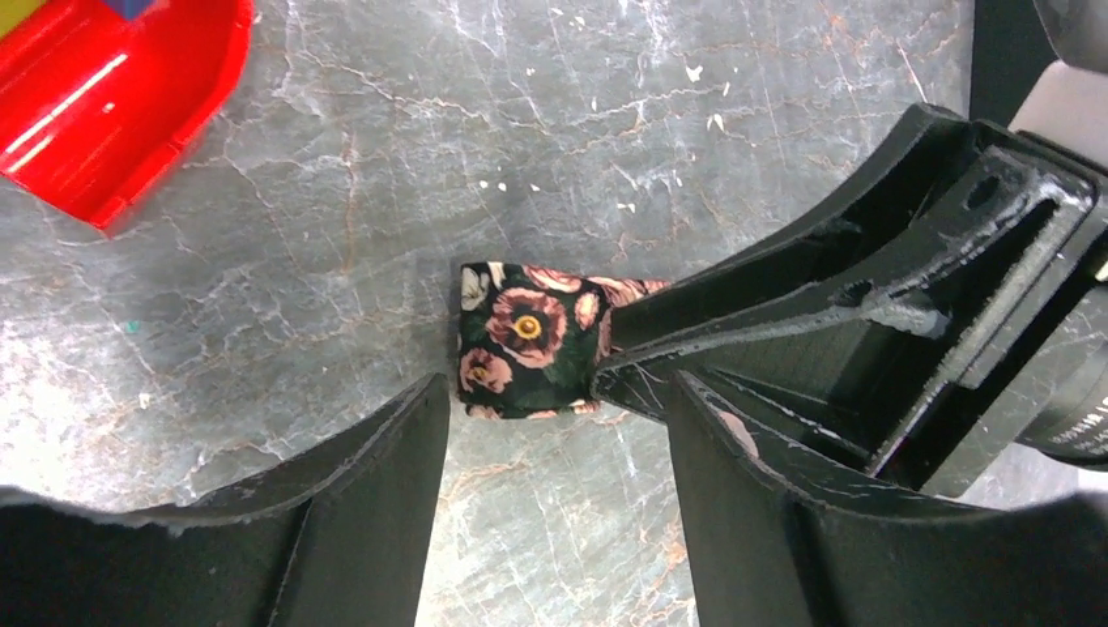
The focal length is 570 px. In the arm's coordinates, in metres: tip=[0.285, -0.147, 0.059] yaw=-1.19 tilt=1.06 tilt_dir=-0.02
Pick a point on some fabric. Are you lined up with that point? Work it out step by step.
Fabric: at (536, 310)
Spot straight below the gripper: (533, 383)
Gap right in the picture ~ 0.001 m
Gap up in the picture ~ 0.020 m
Picture right, in the arm's axes = (cos(yaw), sin(yaw)) = (cos(-1.19), sin(-1.19)) = (0.372, -0.928)
Picture up, in the arm's axes = (-sin(yaw), cos(yaw)) = (0.928, 0.372)
Move = gap right * picture right + gap up * picture up = 0.001 * (0.372, -0.928) + 0.020 * (0.928, 0.372) = (0.019, 0.007) m
New position = tip + move = (0.285, -0.147) + (0.019, 0.007) = (0.304, -0.140) m
Distance to move = sqrt(0.019**2 + 0.007**2) = 0.02025 m
Lined up (within 0.02 m)? 0.02025 >= 0.02, so no
